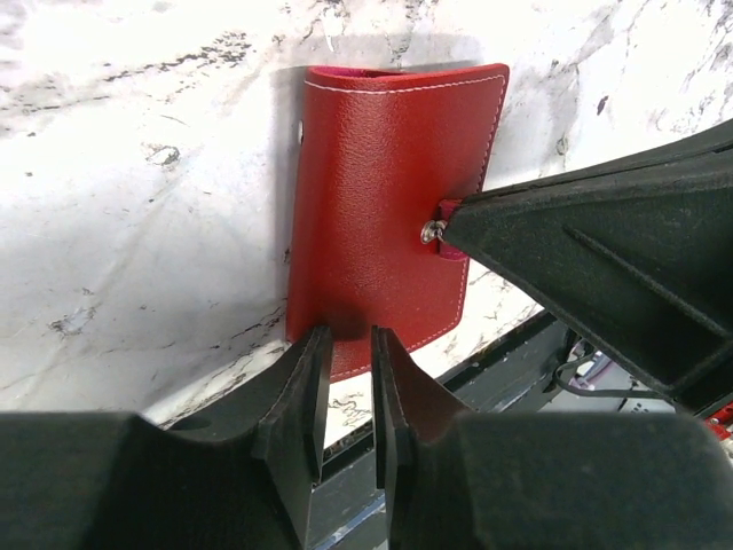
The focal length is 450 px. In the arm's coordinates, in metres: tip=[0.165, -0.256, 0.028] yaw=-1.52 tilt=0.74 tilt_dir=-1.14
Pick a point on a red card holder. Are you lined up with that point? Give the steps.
Red card holder: pixel (397, 142)
Going straight down, the gripper lands at: (346, 334)
Gap right in the picture ≈ 0.016 m
Gap up in the picture ≈ 0.062 m
Picture right, in the arm's axes = (cos(yaw), sin(yaw)) = (cos(-1.52), sin(-1.52)) = (0.051, -0.999)
Picture up, in the arm's axes = (-sin(yaw), cos(yaw)) = (0.999, 0.051)
Move = gap right × picture right + gap up × picture up = 0.016 × (0.051, -0.999) + 0.062 × (0.999, 0.051) = (0.063, -0.013) m
Target = tip + move = (0.165, -0.256) + (0.063, -0.013) = (0.228, -0.269) m
Distance to move = √(0.063² + (-0.013)²) = 0.064 m
Lined up (within 0.02 m)? 0.064 ≥ 0.02, so no
